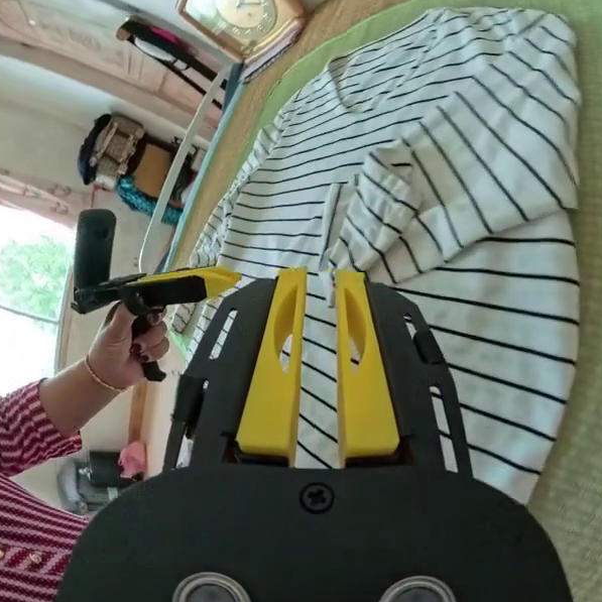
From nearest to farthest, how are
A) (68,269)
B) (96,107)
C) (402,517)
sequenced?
(402,517) < (96,107) < (68,269)

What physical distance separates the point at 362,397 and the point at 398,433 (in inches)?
0.52

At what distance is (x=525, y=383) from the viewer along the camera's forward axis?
0.121 metres

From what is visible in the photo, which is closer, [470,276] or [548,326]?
[548,326]

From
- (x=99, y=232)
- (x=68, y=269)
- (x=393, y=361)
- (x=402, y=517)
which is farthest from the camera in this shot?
(x=68, y=269)

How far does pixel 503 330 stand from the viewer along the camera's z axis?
0.450ft

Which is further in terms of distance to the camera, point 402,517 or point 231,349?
point 231,349

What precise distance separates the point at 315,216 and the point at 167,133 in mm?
1947

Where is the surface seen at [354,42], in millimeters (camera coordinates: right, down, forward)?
(79, -406, 326)

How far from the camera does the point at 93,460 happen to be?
2.705m

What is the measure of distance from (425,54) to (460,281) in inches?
10.43

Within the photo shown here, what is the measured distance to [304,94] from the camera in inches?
15.59

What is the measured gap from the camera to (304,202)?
0.326 meters

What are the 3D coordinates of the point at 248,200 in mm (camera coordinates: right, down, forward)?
(-83, -155, 418)

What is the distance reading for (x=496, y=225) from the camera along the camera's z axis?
5.83 inches

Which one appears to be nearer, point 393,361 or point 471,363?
point 393,361

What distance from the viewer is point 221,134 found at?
73.7cm

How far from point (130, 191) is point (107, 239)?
6.478ft

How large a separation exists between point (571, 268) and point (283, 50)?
0.787 m

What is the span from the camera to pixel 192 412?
7.1 cm

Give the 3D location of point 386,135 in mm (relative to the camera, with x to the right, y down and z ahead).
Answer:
(84, -164, 243)

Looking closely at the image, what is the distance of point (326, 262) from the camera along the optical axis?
26.8 cm

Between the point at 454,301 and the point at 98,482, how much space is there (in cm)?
441.5
